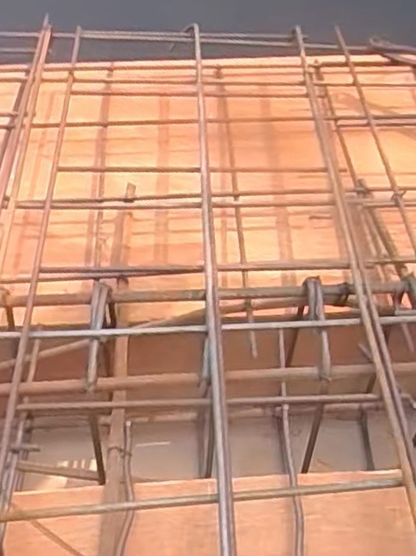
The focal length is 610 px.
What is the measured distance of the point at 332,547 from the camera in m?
0.476

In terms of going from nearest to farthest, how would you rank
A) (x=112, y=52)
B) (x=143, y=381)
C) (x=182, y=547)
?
(x=182, y=547) → (x=143, y=381) → (x=112, y=52)

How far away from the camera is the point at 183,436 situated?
30.15 inches

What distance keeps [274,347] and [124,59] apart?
532mm

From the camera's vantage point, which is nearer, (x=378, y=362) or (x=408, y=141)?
(x=378, y=362)

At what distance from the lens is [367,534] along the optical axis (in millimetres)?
483

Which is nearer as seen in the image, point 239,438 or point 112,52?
point 239,438

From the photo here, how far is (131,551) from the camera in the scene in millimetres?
471

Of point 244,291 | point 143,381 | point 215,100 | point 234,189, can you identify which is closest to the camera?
point 143,381

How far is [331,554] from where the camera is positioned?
471 millimetres

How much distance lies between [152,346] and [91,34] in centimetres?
50.9

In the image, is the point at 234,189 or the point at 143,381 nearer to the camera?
the point at 143,381

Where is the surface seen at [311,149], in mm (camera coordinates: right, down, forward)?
(147, -181, 865)

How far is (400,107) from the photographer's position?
91.7 centimetres

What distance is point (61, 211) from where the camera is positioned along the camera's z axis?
75.9cm

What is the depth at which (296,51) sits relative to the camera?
937 mm

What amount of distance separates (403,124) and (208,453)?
0.539m

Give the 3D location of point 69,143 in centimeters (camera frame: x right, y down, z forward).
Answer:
(-19.0, -18.6, 87.2)

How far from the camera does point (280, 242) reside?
2.441ft

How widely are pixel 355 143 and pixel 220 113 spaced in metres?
0.198

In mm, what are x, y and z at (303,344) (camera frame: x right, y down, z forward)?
(102, 70, 639)

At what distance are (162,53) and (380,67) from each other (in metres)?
0.325

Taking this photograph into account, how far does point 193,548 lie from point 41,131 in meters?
0.607
